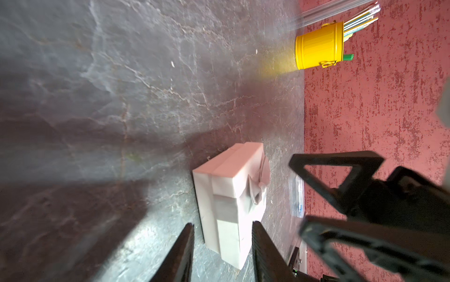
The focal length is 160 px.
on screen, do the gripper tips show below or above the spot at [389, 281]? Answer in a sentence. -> The gripper tips appear above the spot at [389, 281] in the shot.
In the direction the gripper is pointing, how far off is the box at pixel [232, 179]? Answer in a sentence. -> In the gripper's forward direction, the gap from the tips to the box measures 0.023 m.
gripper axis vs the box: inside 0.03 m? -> yep
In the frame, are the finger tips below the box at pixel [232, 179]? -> Yep.
